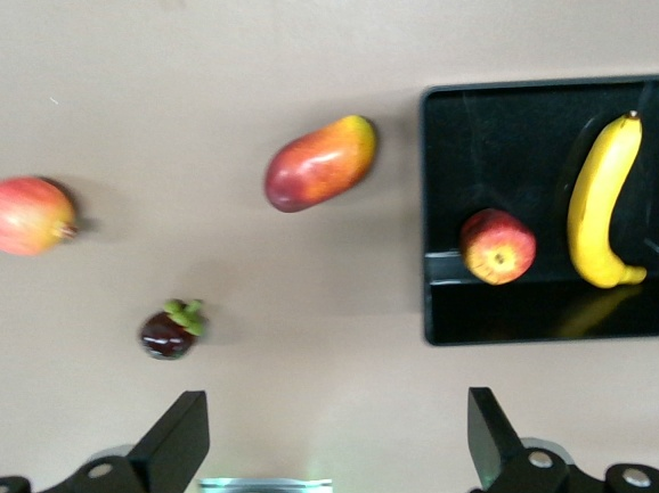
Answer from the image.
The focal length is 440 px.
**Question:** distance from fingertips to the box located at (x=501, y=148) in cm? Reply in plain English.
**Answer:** Right now, the box is 35.1 centimeters from the gripper tips.

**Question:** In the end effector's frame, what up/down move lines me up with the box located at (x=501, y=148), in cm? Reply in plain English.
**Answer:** In the gripper's own frame, the vertical correction needed to align with the box located at (x=501, y=148) is 12.2 centimeters up.

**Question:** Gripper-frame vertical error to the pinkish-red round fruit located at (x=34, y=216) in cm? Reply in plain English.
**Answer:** Looking through the wrist camera, the vertical separation between the gripper's forward line and the pinkish-red round fruit located at (x=34, y=216) is 5.4 centimeters up.

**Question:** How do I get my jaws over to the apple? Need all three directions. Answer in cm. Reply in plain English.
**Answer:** Reaching the apple means the fingers travel 13.4 centimeters to the right, 2.5 centimeters up and 26.3 centimeters forward.

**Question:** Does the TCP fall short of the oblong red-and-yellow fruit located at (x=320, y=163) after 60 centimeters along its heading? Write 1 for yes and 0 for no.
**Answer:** 0

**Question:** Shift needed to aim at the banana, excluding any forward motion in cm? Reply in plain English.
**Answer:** To aim the arm at the banana, jog it 23.9 centimeters to the right and 7.1 centimeters up.

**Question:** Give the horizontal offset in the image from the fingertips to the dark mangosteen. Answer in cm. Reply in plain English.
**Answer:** Seen from the wrist camera, the dark mangosteen is offset from the fingertips by 21.3 centimeters to the left.

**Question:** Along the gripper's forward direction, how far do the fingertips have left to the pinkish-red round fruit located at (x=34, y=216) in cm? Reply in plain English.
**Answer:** Looking down the gripper's axis, the fingertips are behind the pinkish-red round fruit located at (x=34, y=216) by 26.6 centimeters.

